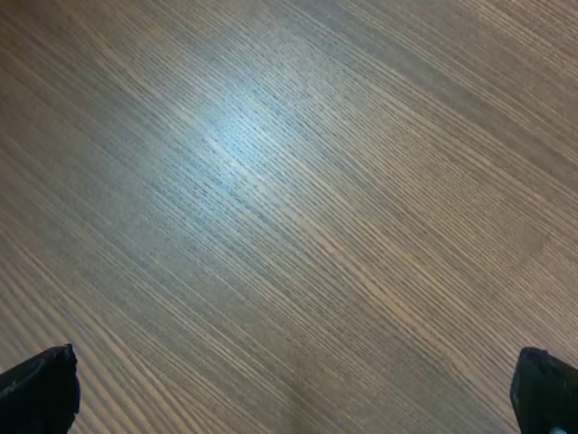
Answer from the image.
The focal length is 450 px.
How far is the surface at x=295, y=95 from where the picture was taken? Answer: approx. 291 mm
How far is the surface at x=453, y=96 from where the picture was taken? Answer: approx. 283 mm
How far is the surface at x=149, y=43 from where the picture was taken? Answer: approx. 302 mm
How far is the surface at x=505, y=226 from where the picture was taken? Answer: approx. 273 mm
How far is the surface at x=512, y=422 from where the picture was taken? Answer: approx. 262 mm
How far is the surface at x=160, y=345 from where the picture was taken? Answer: approx. 281 mm
